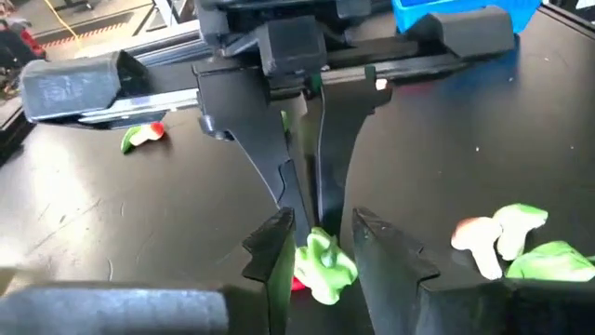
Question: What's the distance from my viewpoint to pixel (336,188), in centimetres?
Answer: approximately 12.9 centimetres

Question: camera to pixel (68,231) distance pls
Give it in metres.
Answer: approximately 0.269 metres

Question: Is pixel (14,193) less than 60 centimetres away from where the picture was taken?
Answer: yep

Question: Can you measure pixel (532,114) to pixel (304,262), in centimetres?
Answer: approximately 24.8 centimetres

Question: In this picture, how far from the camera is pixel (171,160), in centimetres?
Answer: approximately 30.7 centimetres

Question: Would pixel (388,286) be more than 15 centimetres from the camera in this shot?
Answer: nope

